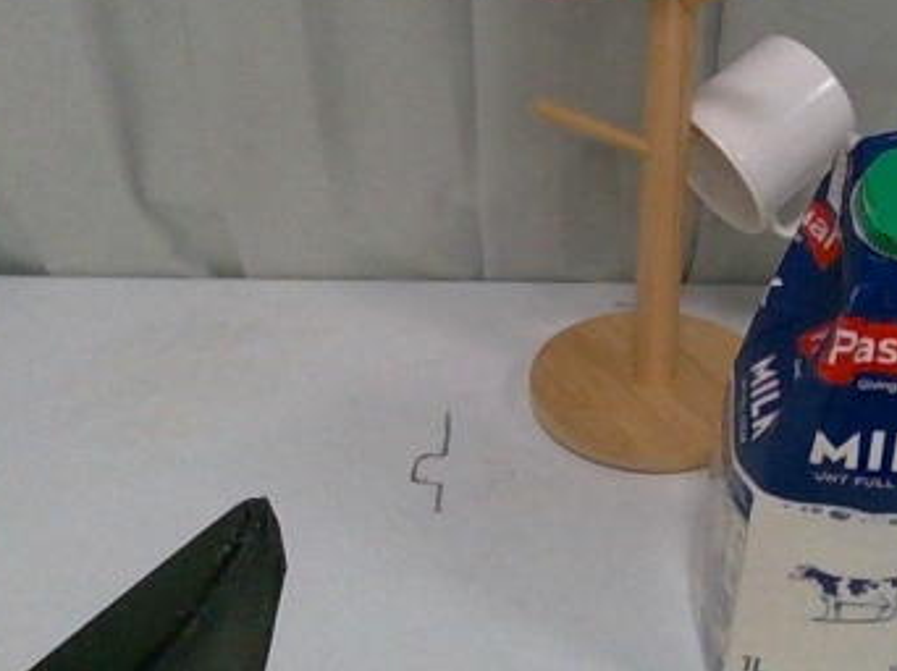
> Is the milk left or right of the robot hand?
right
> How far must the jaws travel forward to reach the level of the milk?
16.7cm
